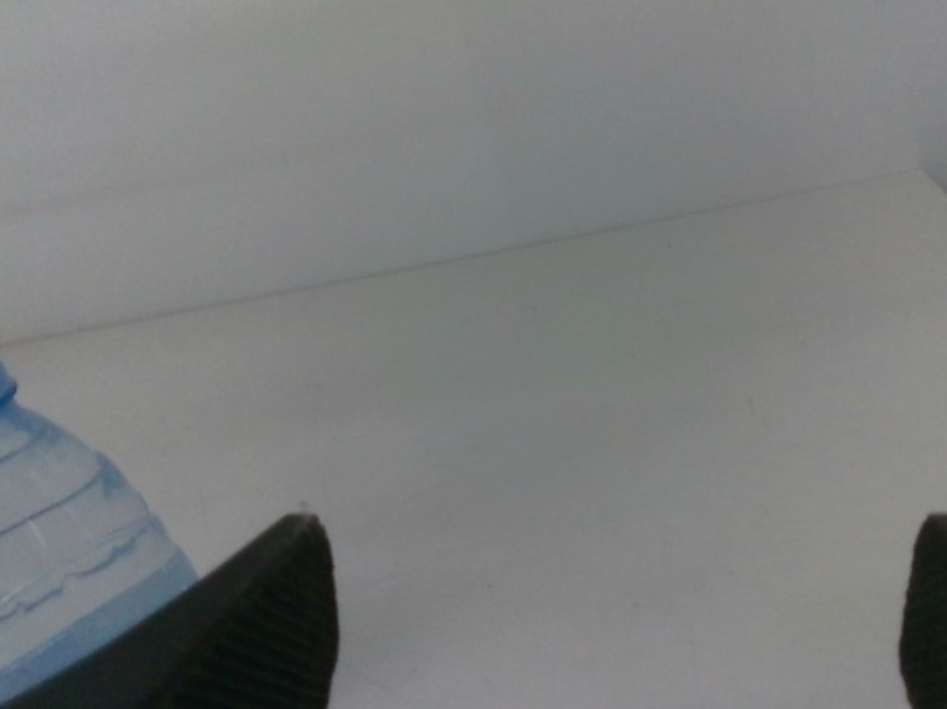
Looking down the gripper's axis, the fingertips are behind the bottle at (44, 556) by 11 centimetres.
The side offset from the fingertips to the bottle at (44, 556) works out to 14 centimetres left.
